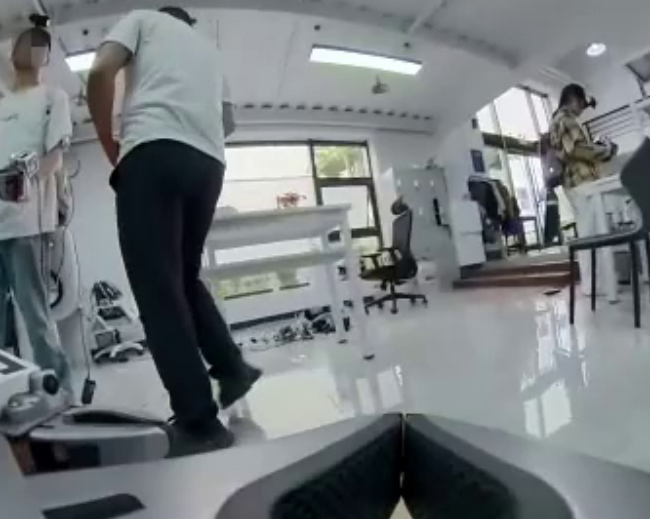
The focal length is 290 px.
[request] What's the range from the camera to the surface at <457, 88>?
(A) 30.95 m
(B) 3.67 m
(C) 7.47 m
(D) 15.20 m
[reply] (B) 3.67 m
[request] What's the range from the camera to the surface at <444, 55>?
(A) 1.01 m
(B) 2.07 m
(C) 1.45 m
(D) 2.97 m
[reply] (D) 2.97 m
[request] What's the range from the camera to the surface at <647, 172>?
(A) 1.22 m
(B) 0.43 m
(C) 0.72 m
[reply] (C) 0.72 m
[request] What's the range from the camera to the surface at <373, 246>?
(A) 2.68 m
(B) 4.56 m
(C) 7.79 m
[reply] (B) 4.56 m
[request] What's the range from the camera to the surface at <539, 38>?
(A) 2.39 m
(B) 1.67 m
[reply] (A) 2.39 m
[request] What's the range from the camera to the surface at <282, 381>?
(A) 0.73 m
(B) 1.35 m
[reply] (B) 1.35 m
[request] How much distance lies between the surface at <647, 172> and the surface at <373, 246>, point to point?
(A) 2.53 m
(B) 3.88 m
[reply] (B) 3.88 m
